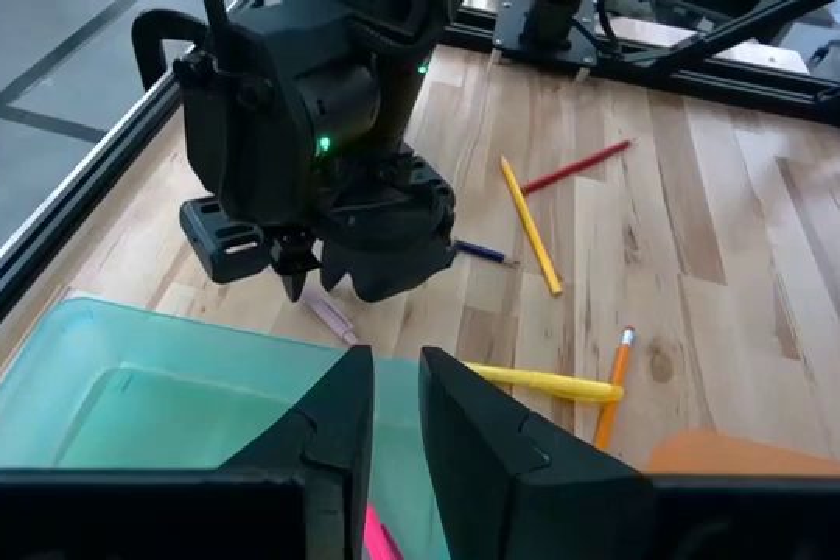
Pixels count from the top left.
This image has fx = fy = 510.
1. For the next grasp on the yellow pen at x=570, y=388, shift left or shift right?
right
2. Is 150 mm more than the distance from the fingertips to the orange pencil?
No
3. How far is the translucent green plastic bin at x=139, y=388 from the end of the gripper fingers, in millimeters? Digits only.
277
4. How far forward of the tool tip is the yellow pen at x=570, y=388, along the tool axis, in millimeters? Digits only.
203
